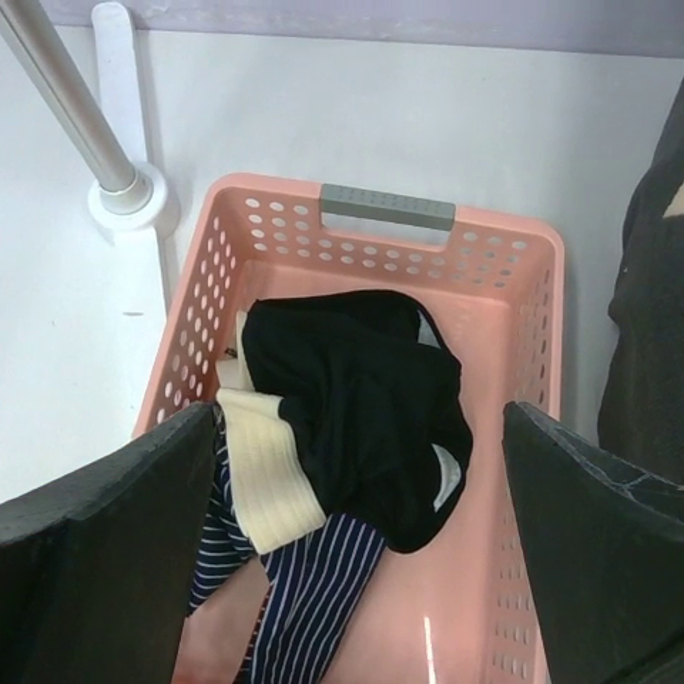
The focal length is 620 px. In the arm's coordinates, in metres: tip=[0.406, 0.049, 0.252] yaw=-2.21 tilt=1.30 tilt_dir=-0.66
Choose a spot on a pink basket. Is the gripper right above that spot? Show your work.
Pink basket: at (445, 627)
Going straight down, the gripper lands at: (345, 517)
Error right in the image ≈ 0.059 m
Error up in the image ≈ -0.054 m
Image right, in the arm's axes = (cos(yaw), sin(yaw)) = (cos(-2.21), sin(-2.21)) = (-0.597, -0.803)
Image up, in the arm's axes = (-sin(yaw), cos(yaw)) = (0.803, -0.597)
Move = error right * image right + error up * image up = 0.059 * (-0.597, -0.803) + (-0.054) * (0.803, -0.597) = (-0.079, -0.015) m
New position = tip + move = (0.406, 0.049) + (-0.079, -0.015) = (0.327, 0.034) m
Distance to move = sqrt((-0.079)^2 + (-0.015)^2) = 0.080 m
Lined up (within 0.02 m)? 0.080 >= 0.02, so no
